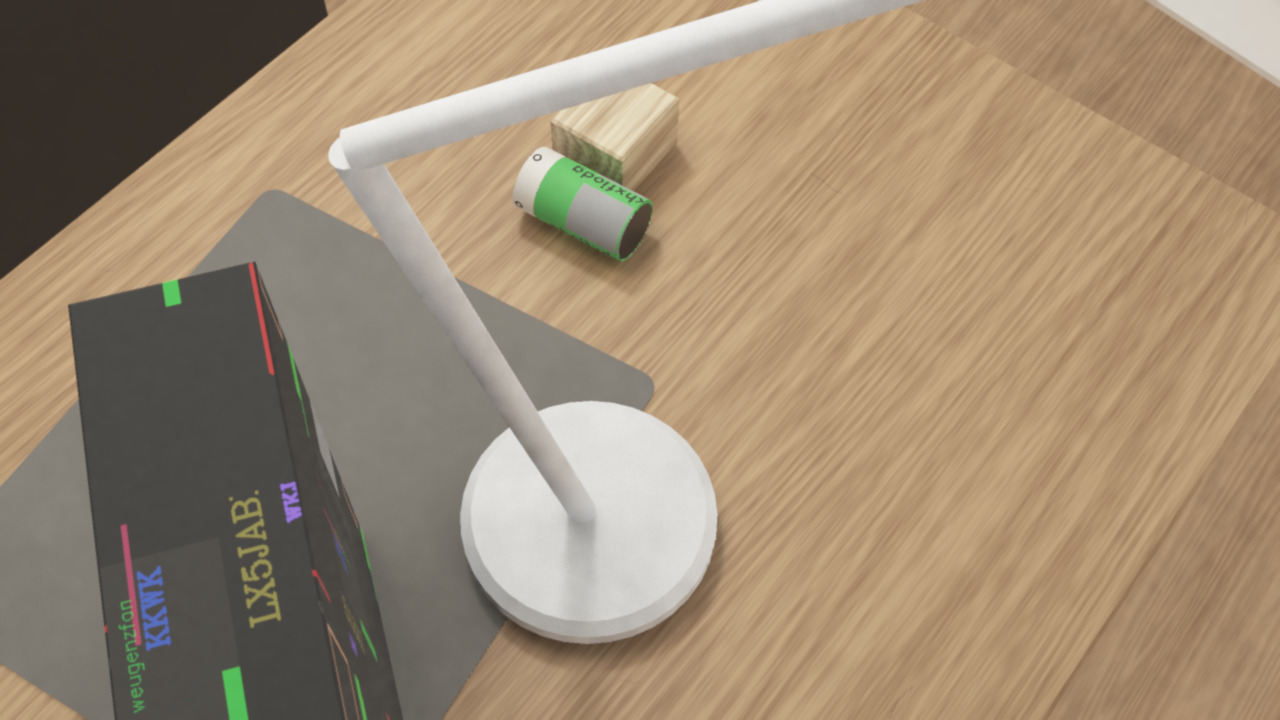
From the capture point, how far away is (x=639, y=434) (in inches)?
24.40

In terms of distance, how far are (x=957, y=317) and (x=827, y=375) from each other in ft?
0.238

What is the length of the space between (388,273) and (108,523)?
31.0 centimetres

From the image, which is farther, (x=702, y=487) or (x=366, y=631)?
(x=702, y=487)

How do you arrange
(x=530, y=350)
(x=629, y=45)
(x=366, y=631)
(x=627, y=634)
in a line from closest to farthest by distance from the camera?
(x=629, y=45), (x=366, y=631), (x=627, y=634), (x=530, y=350)

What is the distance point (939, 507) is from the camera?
0.625m

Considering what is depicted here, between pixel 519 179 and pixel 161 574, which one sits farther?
pixel 519 179

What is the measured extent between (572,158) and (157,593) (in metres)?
0.376

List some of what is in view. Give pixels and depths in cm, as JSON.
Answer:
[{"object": "block", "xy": [619, 133], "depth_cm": 68.3}]

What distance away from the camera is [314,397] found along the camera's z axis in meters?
0.648

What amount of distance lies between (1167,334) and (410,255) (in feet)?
1.354

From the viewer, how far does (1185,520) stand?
152.4 centimetres

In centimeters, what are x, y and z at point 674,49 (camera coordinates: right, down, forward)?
(0.9, -7.9, 36.0)

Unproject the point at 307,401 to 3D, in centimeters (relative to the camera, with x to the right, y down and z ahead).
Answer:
(-11.7, 1.5, 49.5)

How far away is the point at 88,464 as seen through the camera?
39.5 centimetres

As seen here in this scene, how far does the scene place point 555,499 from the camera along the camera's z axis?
60.3cm

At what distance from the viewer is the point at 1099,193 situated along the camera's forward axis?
0.714 m

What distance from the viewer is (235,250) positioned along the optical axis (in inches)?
27.11
